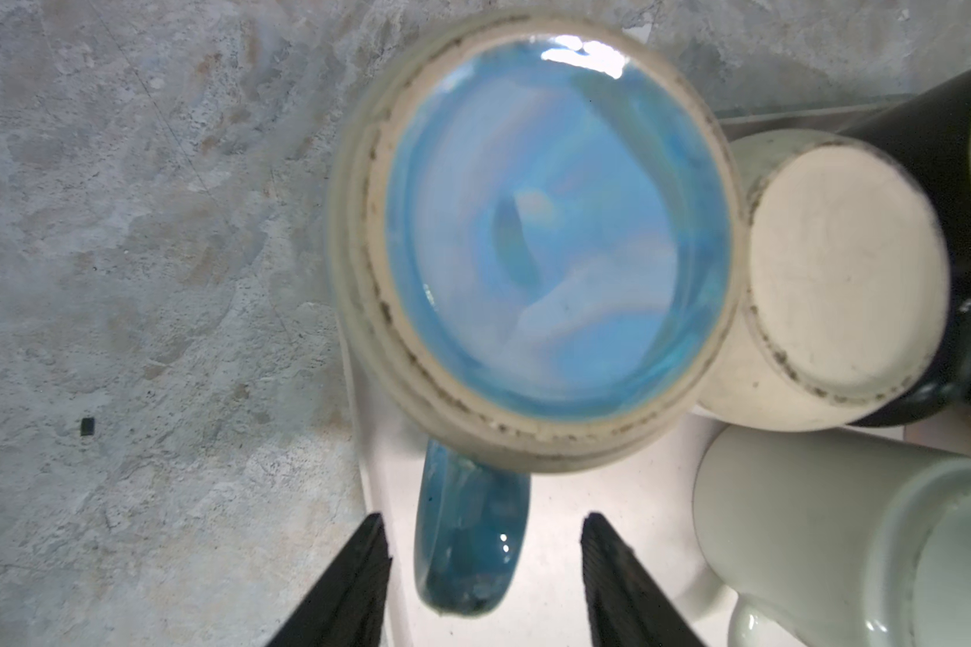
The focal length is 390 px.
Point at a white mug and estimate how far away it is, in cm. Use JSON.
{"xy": [833, 337], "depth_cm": 10.5}
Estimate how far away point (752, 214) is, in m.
0.100
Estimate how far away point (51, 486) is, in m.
0.151
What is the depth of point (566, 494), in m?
0.183
